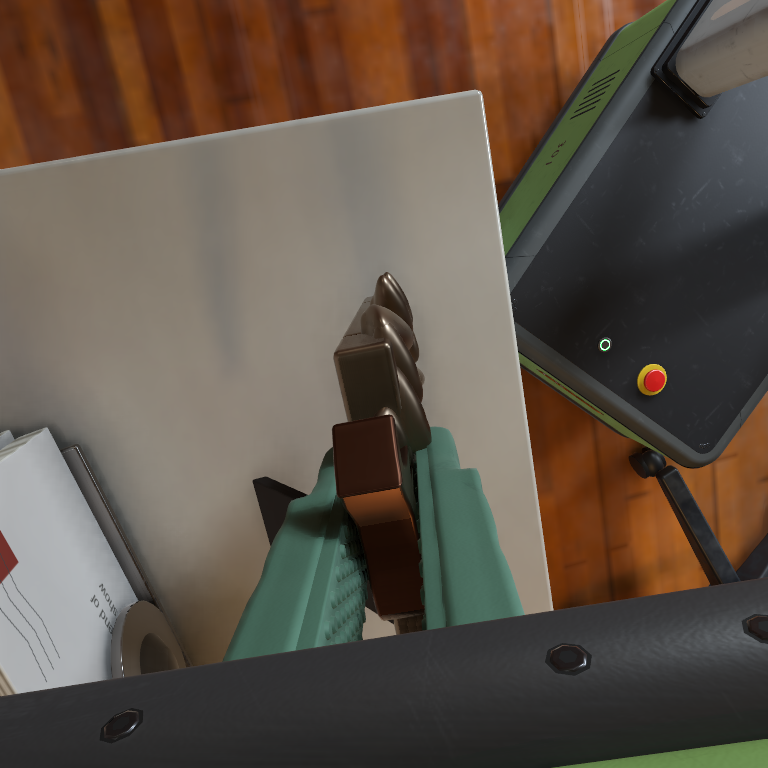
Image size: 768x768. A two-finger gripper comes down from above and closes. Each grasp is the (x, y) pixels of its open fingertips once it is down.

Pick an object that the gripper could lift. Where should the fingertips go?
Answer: [[644, 397], [658, 362]]

